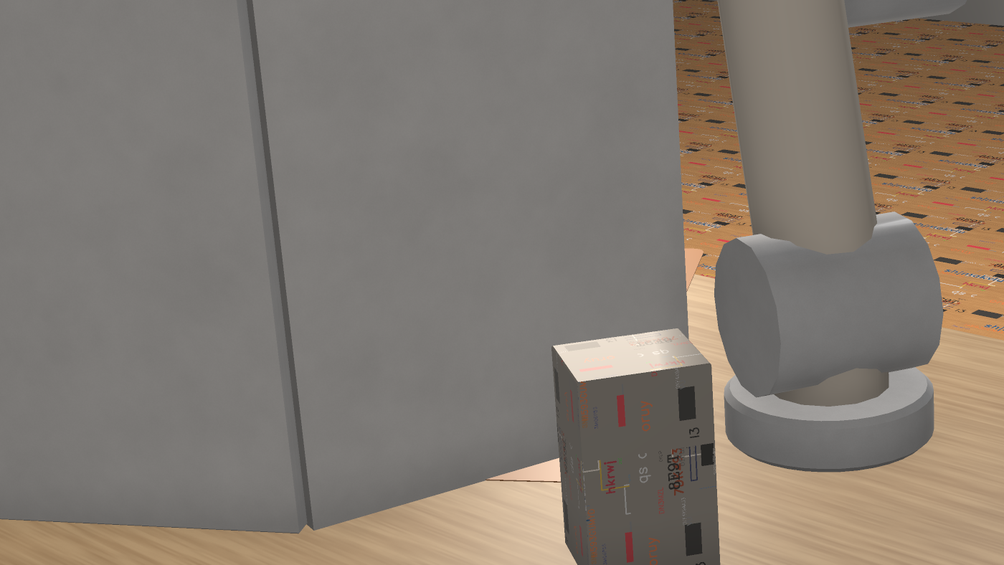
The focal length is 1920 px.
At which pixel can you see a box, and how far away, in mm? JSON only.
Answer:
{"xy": [637, 450], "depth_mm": 1067}

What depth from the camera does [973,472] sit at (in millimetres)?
1200

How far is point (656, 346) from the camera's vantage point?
109.2 centimetres

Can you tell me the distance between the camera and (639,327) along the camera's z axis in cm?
127.4

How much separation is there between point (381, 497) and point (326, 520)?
39 millimetres

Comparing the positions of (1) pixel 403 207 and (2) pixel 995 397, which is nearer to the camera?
(1) pixel 403 207

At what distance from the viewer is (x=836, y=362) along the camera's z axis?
120.7 centimetres

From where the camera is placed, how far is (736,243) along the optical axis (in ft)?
4.033

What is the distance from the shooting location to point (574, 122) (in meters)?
1.211

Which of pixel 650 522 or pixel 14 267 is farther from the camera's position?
pixel 14 267

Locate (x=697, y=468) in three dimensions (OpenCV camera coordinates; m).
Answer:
(0.110, 0.104, 1.078)

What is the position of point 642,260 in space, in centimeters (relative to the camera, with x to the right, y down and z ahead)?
(9.2, -1.4, 126.2)

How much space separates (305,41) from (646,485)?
0.321 metres

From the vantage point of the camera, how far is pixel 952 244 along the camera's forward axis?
4115 mm

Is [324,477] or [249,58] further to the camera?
[324,477]

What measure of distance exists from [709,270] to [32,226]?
299.9 cm

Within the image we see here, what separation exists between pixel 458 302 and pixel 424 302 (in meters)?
0.024

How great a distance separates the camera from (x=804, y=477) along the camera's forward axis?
3.975 feet
